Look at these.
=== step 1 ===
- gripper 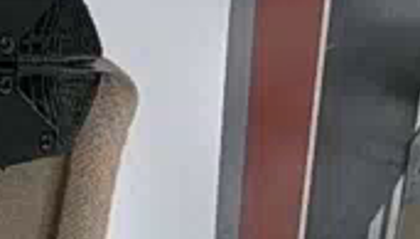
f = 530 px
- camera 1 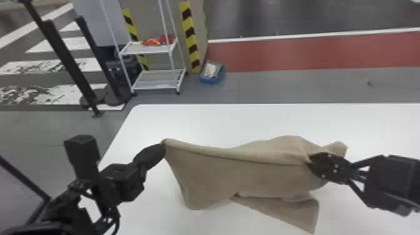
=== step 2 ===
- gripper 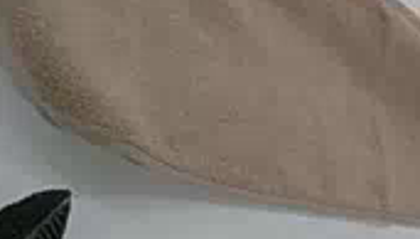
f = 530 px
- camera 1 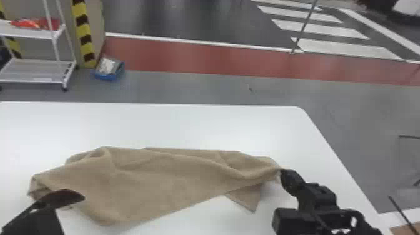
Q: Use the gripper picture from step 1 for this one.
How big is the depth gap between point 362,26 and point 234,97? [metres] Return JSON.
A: {"estimate_m": 1.39}
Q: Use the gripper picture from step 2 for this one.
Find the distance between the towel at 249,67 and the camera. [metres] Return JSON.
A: {"estimate_m": 0.33}
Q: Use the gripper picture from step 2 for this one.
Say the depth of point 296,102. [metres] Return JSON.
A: {"estimate_m": 0.34}
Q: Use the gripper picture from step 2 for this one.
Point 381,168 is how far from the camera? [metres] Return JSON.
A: {"estimate_m": 0.36}
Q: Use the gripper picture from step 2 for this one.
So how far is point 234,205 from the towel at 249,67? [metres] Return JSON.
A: {"estimate_m": 0.08}
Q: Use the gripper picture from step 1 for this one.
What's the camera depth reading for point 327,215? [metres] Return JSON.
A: {"estimate_m": 3.97}
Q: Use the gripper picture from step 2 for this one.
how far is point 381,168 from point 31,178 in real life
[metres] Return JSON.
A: {"estimate_m": 0.23}
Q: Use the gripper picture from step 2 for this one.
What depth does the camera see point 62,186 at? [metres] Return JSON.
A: {"estimate_m": 0.25}
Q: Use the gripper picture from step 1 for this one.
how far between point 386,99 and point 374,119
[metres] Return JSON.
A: {"estimate_m": 0.39}
